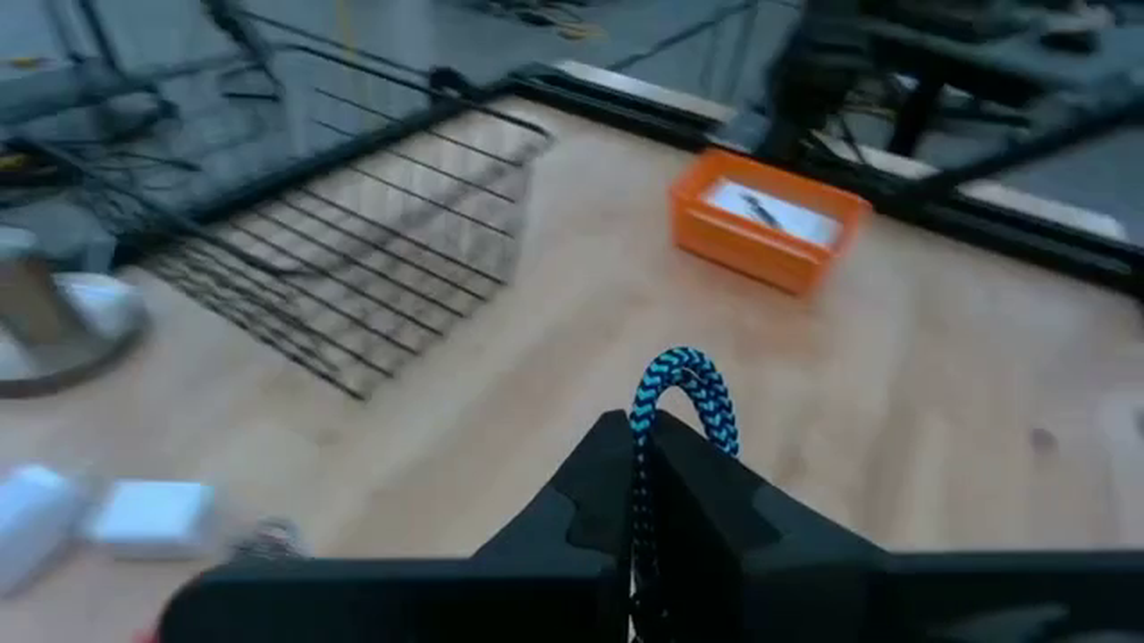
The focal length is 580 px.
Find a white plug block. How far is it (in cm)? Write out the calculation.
Position in the image: (149, 526)
Edges: (151, 481), (151, 558)
Size in the image = 558 - 481 = 77 px
Actual size: about 3.7 cm
Depth = focal length * actual size / size in the image = 580 * 3.7 / 77 = 27.9 cm
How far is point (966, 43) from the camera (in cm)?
100.6
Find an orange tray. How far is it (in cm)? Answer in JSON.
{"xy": [783, 249], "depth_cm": 47.0}
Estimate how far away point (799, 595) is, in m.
0.046
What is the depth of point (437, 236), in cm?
51.4
